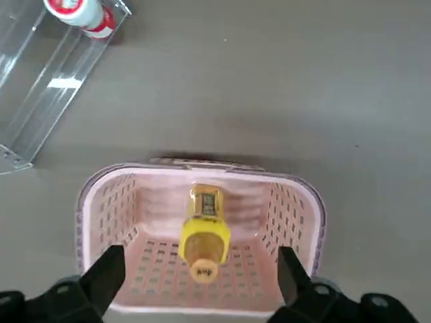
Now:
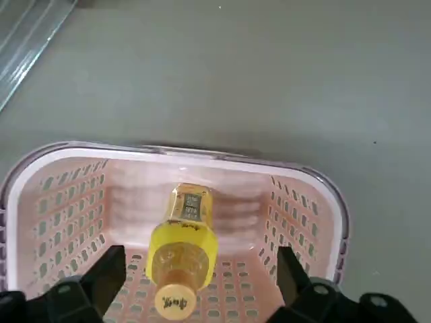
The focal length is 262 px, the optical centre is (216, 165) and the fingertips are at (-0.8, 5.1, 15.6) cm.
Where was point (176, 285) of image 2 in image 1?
[204, 260]
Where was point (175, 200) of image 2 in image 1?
[195, 200]
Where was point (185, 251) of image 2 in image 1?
[207, 238]
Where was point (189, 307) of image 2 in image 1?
[213, 275]
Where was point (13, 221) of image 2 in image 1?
[87, 219]
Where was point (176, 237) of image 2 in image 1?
[200, 228]
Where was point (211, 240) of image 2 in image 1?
[225, 230]
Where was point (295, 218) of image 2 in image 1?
[288, 211]
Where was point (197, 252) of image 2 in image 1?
[216, 238]
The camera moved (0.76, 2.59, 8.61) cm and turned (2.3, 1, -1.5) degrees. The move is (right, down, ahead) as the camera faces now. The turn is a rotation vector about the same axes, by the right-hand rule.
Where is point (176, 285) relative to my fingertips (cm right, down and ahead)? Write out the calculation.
Match in image 1: (204, 260)
Lens distortion: small
With the camera's turn undone = (204, 260) rotated by (-2.3, -1, 1.5) degrees = (197, 272)
Parallax in x = 197 − 176 = 21 px
Pixels from centre = 197 − 216 = -19 px
Depth = (focal length × move right − pixels from centre × move ahead) / parallax = (262 × 0.76 − (-19) × 8.61) / 21 = (199.12 − (-163.59)) / 21 = 362.71 / 21 = 17.3 cm
Right of the camera = (x − centre x) × depth / focal length = (176 − 216) × 17.3 / 262 = -2.6 cm
Down from the camera = (y − centre y) × depth / focal length = (285 − 165) × 17.3 / 262 = 7.9 cm
From the fingertips = (right, down, depth) − fingertips = (-2.6, 7.9, 17.3) − (-0.8, 5.1, 15.6) = (-1.8, 2.8, 1.7) cm
Between the fingers? no
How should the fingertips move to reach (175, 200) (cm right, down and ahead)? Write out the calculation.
Match in image 1: (195, 200)
Lens distortion: small
With the camera's turn undone = (195, 200) rotated by (-2.3, -1, 1.5) degrees = (189, 210)
Parallax in x = 189 − 175 = 14 px
Pixels from centre = 189 − 216 = -27 px
Depth = (focal length × move right − pixels from centre × move ahead) / parallax = (262 × 0.76 − (-27) × 8.61) / 14 = (199.12 − (-232.47)) / 14 = 431.59 / 14 = 30.8 cm
Right of the camera = (x − centre x) × depth / focal length = (175 − 216) × 30.8 / 262 = -4.8 cm
Down from the camera = (y − centre y) × depth / focal length = (200 − 165) × 30.8 / 262 = 4.1 cm
From the fingertips = (right, down, depth) − fingertips = (-4.8, 4.1, 30.8) − (-0.8, 5.1, 15.6) = (-4.0, -1.0, 15.2) cm
Between the fingers? no
